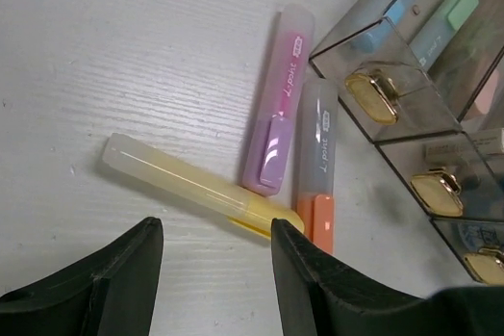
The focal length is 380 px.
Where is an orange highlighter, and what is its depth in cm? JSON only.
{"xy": [318, 99], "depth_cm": 23.6}
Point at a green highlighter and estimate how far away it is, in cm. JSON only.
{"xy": [451, 15], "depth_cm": 27.9}
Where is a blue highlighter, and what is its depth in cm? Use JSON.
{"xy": [367, 41], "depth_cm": 20.5}
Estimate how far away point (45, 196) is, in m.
0.180
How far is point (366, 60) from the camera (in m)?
0.215
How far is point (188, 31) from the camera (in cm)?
21.4
